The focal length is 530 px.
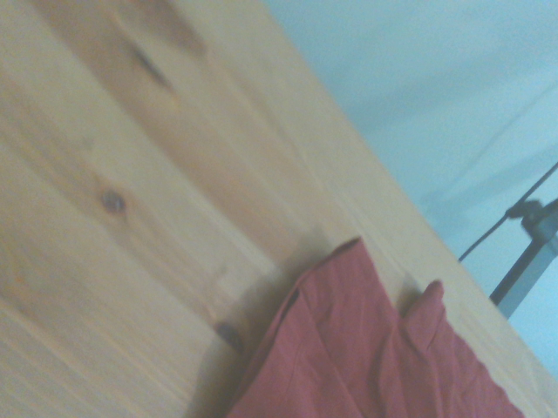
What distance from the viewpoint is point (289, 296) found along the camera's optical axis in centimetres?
27.3

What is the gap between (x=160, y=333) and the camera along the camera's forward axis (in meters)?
0.228

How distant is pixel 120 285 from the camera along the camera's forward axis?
8.71 inches

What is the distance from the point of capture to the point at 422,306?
370 millimetres

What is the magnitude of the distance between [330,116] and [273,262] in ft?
0.476

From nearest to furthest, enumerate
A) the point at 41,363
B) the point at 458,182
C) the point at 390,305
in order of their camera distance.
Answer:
the point at 41,363, the point at 390,305, the point at 458,182

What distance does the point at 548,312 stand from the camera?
87.2cm

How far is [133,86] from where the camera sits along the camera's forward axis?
0.849 feet

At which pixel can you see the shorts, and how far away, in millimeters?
[366,348], 308 millimeters

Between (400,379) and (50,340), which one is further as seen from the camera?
(400,379)

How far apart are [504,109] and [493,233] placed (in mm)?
209

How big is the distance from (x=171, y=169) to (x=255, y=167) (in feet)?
0.204

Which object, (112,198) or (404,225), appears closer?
(112,198)

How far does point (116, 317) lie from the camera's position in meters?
0.216

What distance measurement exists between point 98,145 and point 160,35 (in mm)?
88

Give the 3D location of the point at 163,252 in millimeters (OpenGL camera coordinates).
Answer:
(-52, -17, -242)

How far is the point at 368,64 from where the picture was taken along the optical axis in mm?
640

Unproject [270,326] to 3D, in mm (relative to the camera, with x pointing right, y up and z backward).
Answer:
(-3, -53, -253)
